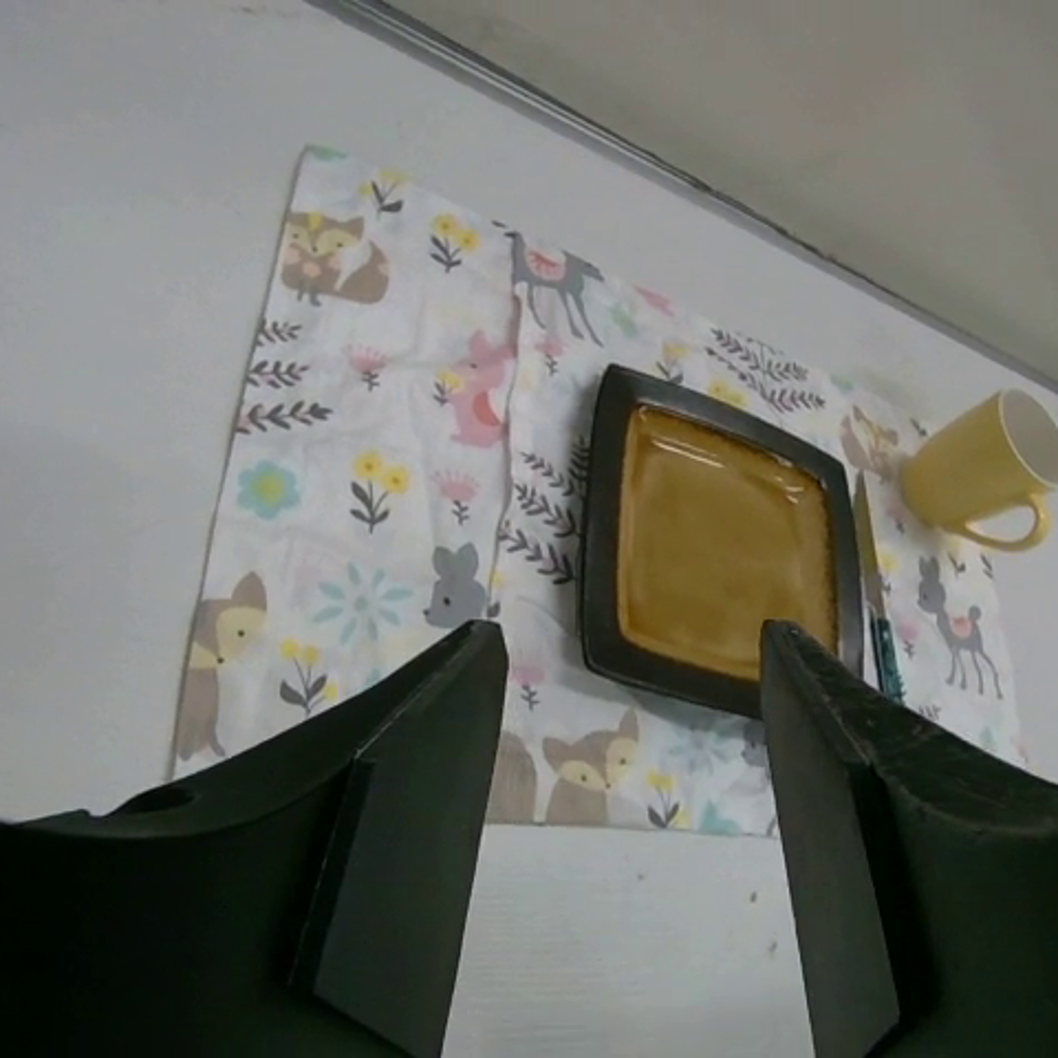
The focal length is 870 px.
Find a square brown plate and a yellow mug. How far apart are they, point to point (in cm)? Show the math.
Square brown plate: at (721, 523), depth ≈ 53.1 cm
Yellow mug: at (999, 457), depth ≈ 59.2 cm
Offset across the image ≈ 20.1 cm
Depth offset = 59.2 - 53.1 = 6.1 cm
Distance = √(offset across the image² + depth offset²) = √(20.1² + 6.1²) = 21.0 cm
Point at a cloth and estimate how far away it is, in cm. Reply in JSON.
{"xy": [406, 472], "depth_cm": 42.6}
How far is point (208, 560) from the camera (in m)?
0.359
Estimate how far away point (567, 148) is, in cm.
59.4
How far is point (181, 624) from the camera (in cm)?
34.4
